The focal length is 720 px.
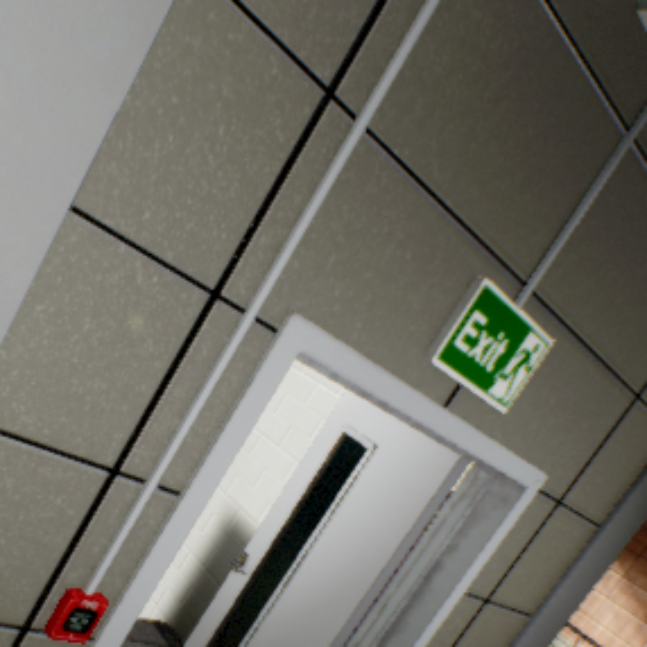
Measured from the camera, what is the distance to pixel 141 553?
1856mm

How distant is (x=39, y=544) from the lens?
1.64 m

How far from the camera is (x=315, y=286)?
194 cm

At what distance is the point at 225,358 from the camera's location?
1808mm

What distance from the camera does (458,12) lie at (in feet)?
6.39

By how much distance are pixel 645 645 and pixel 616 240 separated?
45.8ft

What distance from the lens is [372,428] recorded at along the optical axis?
11.7 feet

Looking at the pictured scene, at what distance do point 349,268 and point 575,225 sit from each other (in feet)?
2.75

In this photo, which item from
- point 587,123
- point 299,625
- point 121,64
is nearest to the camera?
point 121,64

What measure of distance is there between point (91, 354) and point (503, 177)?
1.25m

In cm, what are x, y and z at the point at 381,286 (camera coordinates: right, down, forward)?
(14, -8, 209)

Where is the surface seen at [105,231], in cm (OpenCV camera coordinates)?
(-46, -19, 153)

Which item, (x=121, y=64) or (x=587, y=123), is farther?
(x=587, y=123)

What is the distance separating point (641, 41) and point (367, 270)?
1.00m

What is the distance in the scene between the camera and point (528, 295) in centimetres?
247

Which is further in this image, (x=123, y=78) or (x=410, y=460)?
(x=410, y=460)

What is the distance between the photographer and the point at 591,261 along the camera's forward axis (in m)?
2.64

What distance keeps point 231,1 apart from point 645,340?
2120 millimetres

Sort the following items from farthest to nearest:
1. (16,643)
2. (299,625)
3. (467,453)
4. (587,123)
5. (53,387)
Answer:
(299,625) → (467,453) → (587,123) → (16,643) → (53,387)

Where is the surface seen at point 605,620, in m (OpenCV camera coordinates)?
(5.37, 5.88, 14.67)

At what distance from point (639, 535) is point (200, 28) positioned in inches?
618

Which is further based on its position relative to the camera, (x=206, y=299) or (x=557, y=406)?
(x=557, y=406)

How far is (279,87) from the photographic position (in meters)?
1.70
